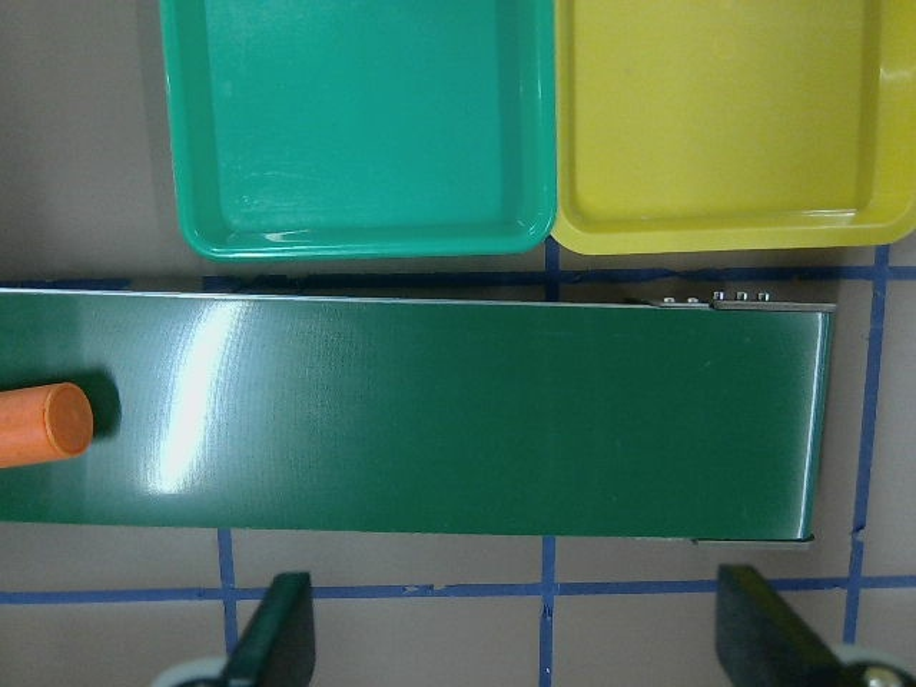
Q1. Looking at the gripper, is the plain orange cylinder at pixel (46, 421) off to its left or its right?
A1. left

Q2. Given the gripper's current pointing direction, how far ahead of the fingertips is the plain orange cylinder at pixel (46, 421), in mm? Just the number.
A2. 225

